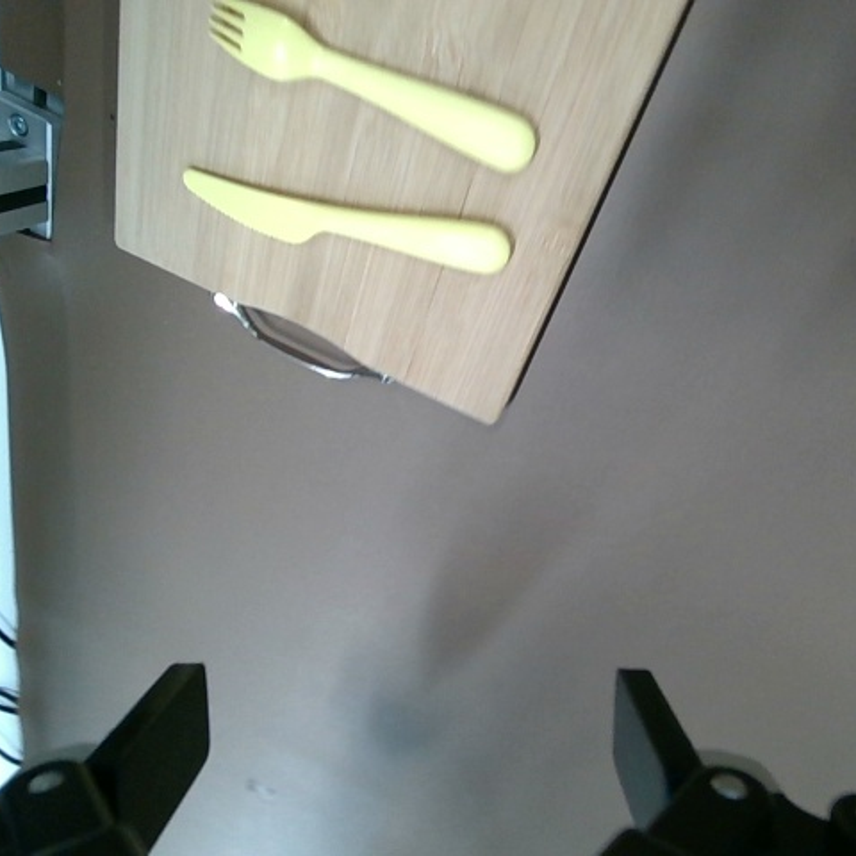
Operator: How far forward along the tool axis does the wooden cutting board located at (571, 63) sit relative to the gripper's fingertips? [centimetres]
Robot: around 13.6 cm
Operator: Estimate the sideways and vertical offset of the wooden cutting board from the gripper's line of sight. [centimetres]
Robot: right: 5.6 cm; up: 19.4 cm
